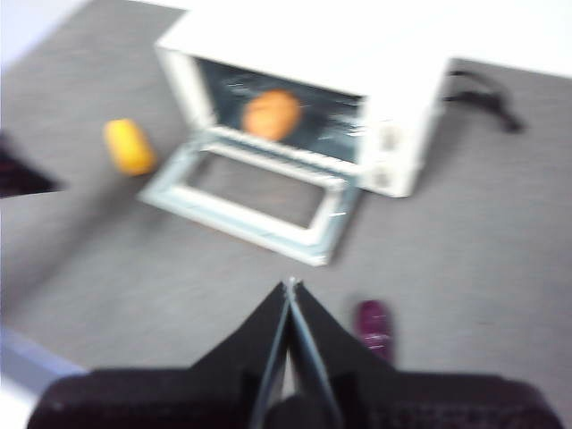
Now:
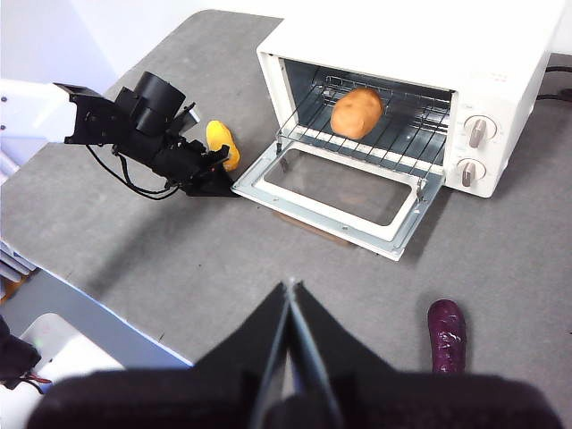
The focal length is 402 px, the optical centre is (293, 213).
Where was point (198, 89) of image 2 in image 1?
[99, 85]
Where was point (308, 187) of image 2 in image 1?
[226, 191]
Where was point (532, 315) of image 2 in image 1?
[446, 309]
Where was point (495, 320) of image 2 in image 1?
[414, 316]
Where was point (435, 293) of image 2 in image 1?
[358, 294]
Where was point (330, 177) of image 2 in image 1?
[248, 180]
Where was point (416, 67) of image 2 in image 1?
[331, 69]
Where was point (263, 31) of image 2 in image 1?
[165, 23]
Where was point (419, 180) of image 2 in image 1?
[336, 182]
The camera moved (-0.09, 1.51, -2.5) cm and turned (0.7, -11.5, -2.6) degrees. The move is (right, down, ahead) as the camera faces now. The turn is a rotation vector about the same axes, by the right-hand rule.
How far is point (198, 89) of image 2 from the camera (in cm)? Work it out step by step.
Match in image 1: (99, 85)
Lens distortion: small
Corrected for the turn = (99, 85) rotated by (-0.7, 11.5, 2.6) degrees = (197, 93)
Shift in y = 93 − 89 = 4 px, too small to triangulate
Estimated depth ≈ 90.8 cm
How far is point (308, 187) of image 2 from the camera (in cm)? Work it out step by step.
Match in image 1: (226, 191)
Lens distortion: small
Corrected for the turn = (226, 191) rotated by (-0.7, 11.5, 2.6) degrees = (308, 195)
Shift in y = 195 − 187 = 8 px, too small to triangulate
Estimated depth ≈ 68.6 cm
